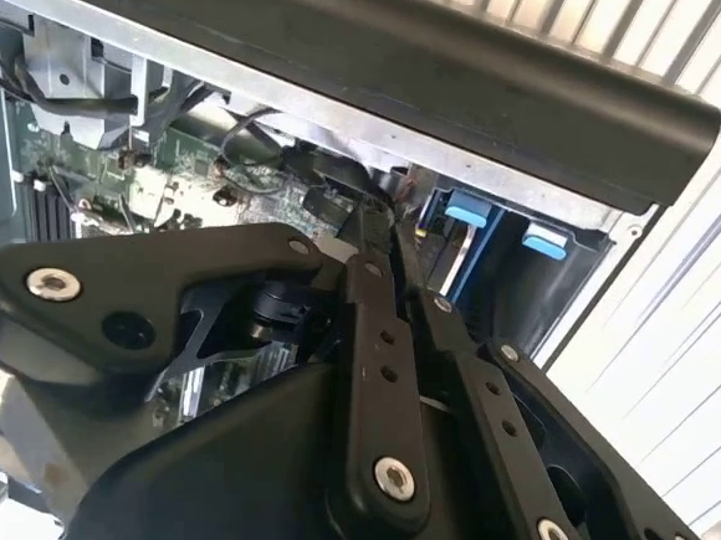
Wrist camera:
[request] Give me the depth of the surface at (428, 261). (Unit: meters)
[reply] 0.212 m
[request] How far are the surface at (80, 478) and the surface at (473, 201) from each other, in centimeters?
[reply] 16.0 cm
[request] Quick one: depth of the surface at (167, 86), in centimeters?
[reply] 21.6 cm
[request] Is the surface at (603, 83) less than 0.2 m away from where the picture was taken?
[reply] yep
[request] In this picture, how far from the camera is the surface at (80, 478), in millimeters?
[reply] 61 mm
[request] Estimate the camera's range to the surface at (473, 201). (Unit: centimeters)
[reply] 19.1 cm
